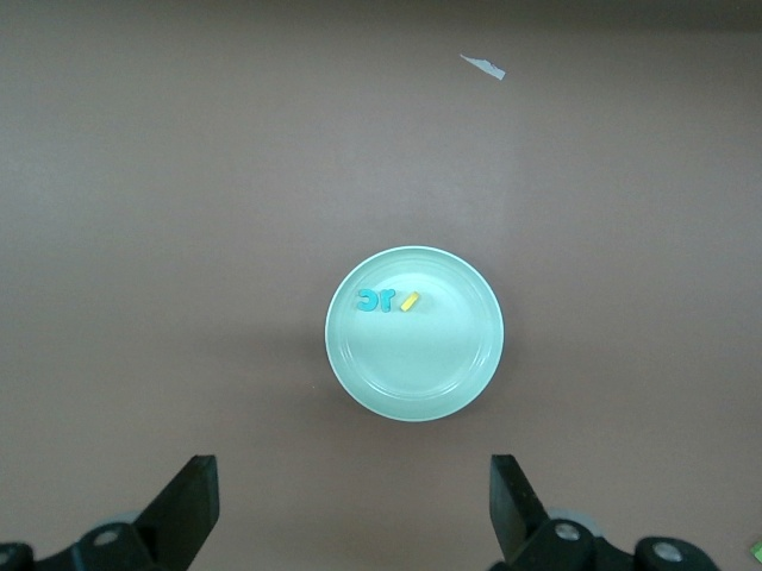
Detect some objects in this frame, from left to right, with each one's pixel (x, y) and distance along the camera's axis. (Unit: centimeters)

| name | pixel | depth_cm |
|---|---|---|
| blue plastic letter | [370, 301] | 52.8 |
| blue plastic letter | [386, 295] | 52.8 |
| light green plate | [413, 333] | 53.1 |
| white paper scrap | [486, 66] | 51.4 |

